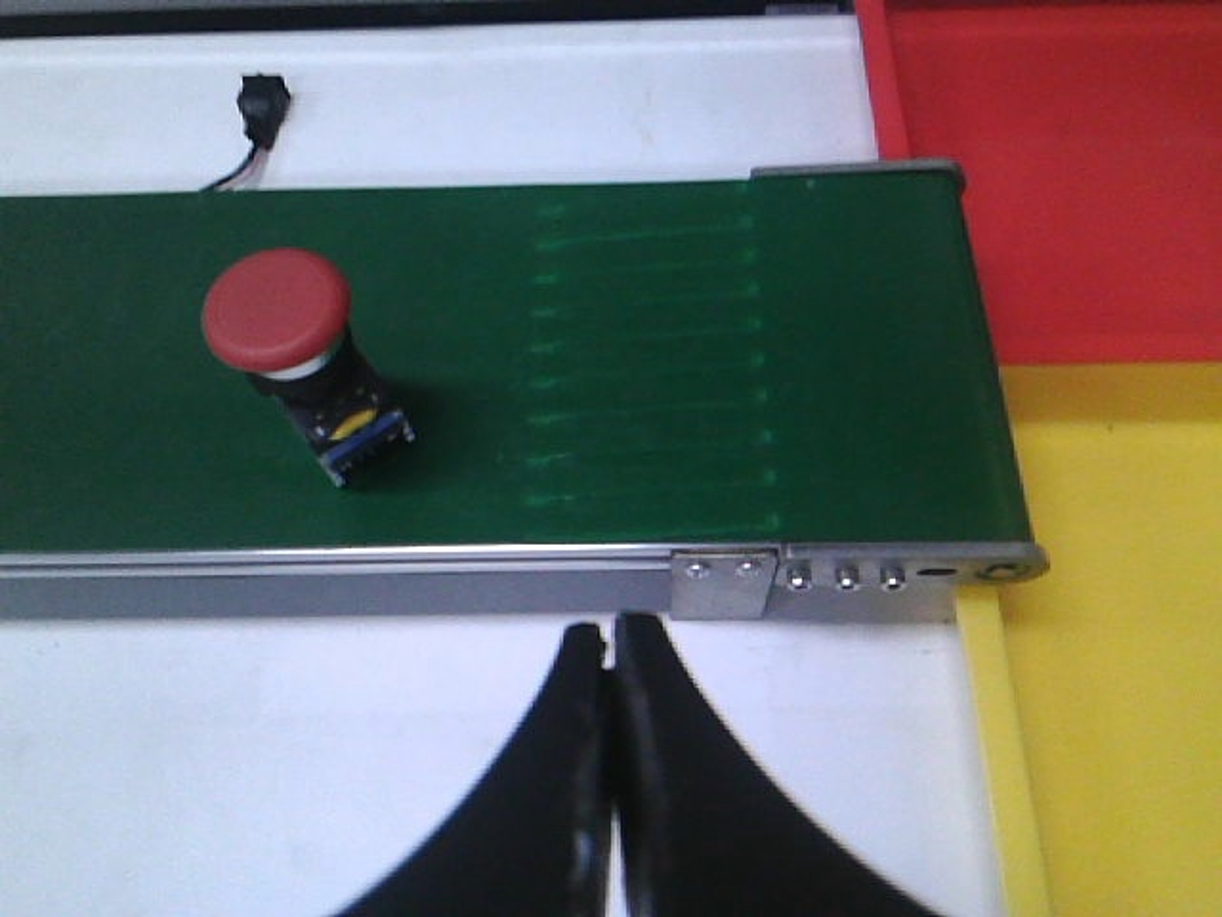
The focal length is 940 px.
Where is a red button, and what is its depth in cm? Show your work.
Pixel: (277, 306)
Endpoints: (205, 310), (348, 310)
Size in the image = 348 − 205 = 143 px
True size ≈ 3.7 cm
Depth = focal length × true size / size in the image = 940 × 3.7 / 143 = 24.3 cm
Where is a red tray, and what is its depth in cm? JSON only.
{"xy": [1075, 109], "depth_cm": 45.6}
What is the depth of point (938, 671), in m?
0.332
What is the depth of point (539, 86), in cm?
47.9
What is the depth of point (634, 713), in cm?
9.1
